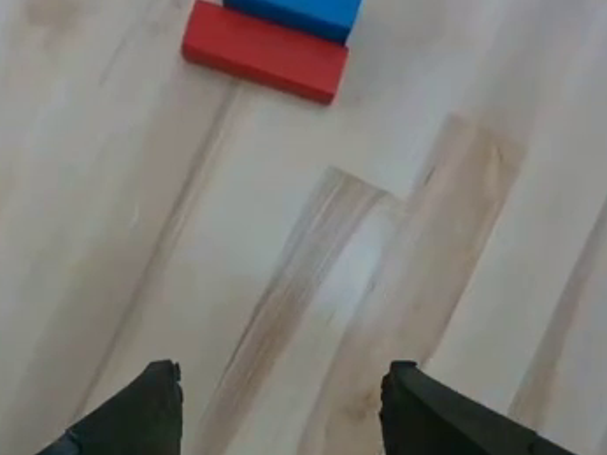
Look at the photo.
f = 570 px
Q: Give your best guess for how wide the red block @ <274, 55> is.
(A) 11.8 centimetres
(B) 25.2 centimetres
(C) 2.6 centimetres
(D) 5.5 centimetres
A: (C) 2.6 centimetres
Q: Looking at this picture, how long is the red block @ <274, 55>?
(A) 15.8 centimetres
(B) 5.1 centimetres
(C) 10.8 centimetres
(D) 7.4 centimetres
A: (D) 7.4 centimetres
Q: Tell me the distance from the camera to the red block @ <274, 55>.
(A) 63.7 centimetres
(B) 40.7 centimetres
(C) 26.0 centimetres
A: (C) 26.0 centimetres
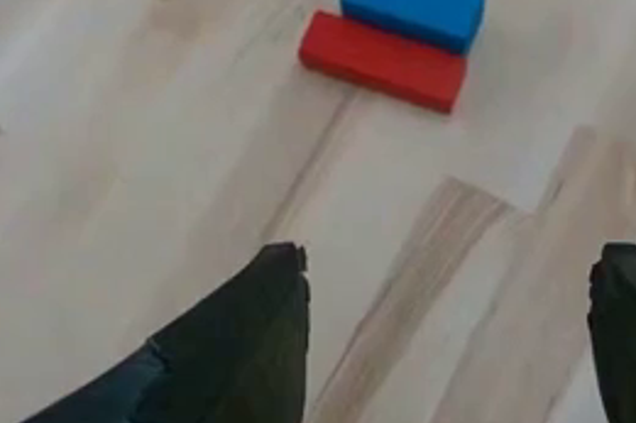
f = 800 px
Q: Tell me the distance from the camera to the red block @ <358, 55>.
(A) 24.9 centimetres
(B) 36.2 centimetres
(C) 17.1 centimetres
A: (B) 36.2 centimetres
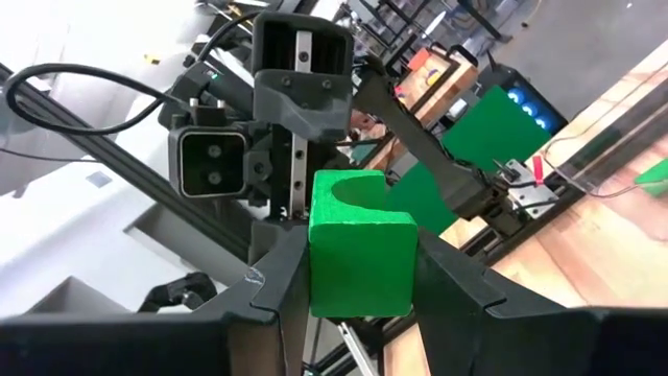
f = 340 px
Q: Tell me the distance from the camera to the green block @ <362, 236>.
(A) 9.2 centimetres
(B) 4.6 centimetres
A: (A) 9.2 centimetres
